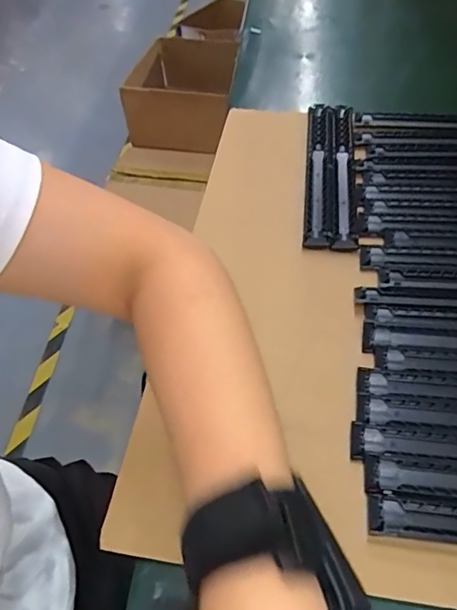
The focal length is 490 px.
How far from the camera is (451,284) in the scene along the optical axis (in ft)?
1.338

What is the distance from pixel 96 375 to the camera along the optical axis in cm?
123.5

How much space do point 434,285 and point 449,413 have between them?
11.7 cm

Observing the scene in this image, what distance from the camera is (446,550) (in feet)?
0.957

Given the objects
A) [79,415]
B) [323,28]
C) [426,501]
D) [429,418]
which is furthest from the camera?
[323,28]

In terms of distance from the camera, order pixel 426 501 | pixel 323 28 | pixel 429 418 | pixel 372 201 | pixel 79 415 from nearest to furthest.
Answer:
pixel 426 501 < pixel 429 418 < pixel 372 201 < pixel 79 415 < pixel 323 28

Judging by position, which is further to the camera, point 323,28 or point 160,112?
point 323,28

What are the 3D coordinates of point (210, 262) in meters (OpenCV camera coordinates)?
(-0.010, -0.024, 0.274)

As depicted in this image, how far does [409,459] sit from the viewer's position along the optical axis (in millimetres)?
320

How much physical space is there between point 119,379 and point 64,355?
150 mm

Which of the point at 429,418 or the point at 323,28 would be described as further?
the point at 323,28

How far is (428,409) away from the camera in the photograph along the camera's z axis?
34.1cm

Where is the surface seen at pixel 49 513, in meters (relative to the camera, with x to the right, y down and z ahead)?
(-0.140, 0.163, 0.387)

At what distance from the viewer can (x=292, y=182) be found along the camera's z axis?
0.619 meters

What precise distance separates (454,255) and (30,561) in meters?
0.413

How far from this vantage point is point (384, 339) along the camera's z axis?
379mm

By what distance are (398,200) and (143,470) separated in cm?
34.3

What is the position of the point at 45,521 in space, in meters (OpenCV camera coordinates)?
(-0.140, 0.165, 0.376)

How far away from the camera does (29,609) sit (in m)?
0.323

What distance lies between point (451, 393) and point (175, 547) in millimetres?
215

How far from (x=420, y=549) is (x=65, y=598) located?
244 millimetres

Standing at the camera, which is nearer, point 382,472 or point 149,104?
point 382,472

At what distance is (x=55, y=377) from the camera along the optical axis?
1234 mm
